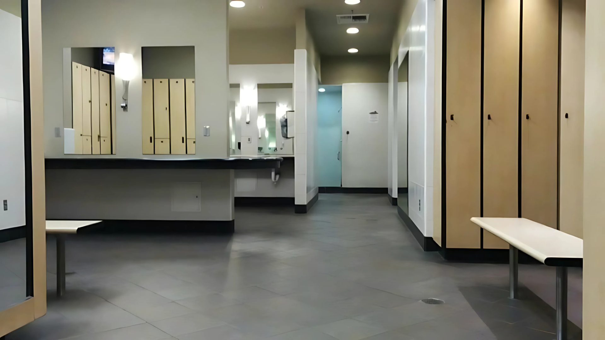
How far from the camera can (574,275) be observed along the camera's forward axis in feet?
12.9

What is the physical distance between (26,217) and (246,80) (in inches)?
277

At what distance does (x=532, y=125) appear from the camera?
4285 millimetres

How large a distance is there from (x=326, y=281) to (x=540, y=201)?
2197mm

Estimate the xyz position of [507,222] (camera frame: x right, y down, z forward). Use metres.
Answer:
(1.48, 0.38, 3.30)

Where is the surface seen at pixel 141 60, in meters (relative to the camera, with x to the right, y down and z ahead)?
(-2.10, -1.42, 5.96)

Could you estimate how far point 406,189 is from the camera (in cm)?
681

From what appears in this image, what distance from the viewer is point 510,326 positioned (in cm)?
270

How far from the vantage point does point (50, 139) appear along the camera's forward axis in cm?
607

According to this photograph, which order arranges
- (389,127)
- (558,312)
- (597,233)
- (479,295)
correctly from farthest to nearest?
(389,127) > (479,295) > (558,312) > (597,233)

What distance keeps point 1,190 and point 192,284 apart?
1.62m

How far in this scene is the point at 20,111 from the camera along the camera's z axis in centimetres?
230

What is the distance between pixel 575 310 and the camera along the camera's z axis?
302cm

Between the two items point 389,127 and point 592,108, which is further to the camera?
point 389,127

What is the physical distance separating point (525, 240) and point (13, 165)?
2744mm

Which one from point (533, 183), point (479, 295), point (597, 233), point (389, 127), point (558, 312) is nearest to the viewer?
point (597, 233)

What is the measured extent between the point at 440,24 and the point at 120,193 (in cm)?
447

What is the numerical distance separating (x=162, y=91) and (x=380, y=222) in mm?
3686

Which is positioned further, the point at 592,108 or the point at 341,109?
the point at 341,109

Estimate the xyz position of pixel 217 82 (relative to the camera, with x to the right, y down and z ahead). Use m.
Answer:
(-1.08, -1.12, 5.85)

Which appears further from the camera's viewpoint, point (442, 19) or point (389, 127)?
point (389, 127)

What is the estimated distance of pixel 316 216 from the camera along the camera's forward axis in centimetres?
775

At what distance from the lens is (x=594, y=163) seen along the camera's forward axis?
5.13ft
